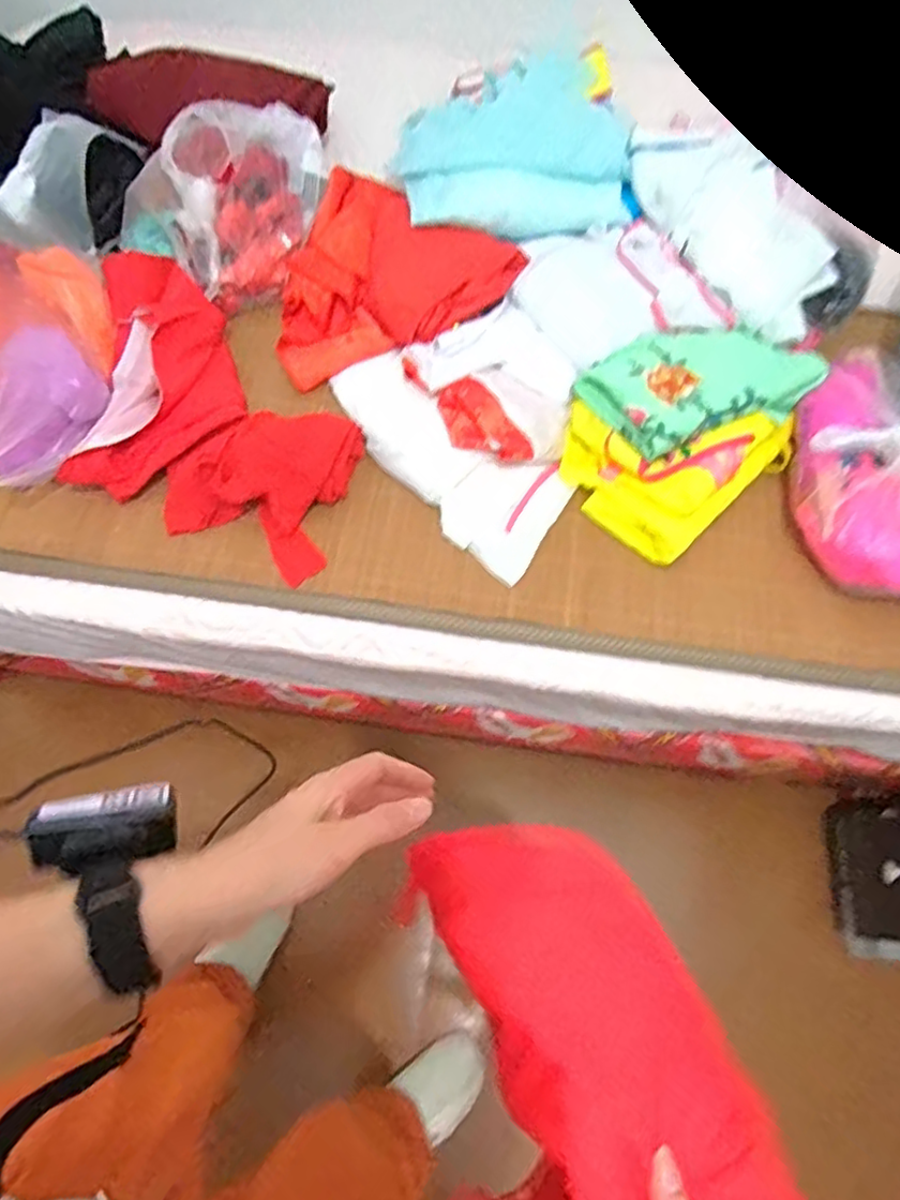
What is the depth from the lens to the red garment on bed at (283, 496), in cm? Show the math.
Edges: (167, 471), (353, 471)
Real size parallel to the image plane ≈ 23.3 cm
Apparent size = 353 - 167 = 186 px
Focal length ≈ 670 px
Distance = focal length · real size / apparent size = 670 · 23.3 / 186 = 83.9 cm
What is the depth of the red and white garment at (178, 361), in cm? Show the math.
Edges: (170, 260), (118, 501)
Real size parallel to the image plane ≈ 32.3 cm
Apparent size = √((170 - 118)² + (501 - 260)²) = 247 px
Distance = focal length · real size / apparent size = 670 · 32.3 / 247 = 87.6 cm
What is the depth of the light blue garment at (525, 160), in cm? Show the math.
Edges: (390, 162), (628, 162)
Real size parallel to the image plane ≈ 35.2 cm
Apparent size = 628 - 390 = 238 px
Distance = focal length · real size / apparent size = 670 · 35.2 / 238 = 99.1 cm
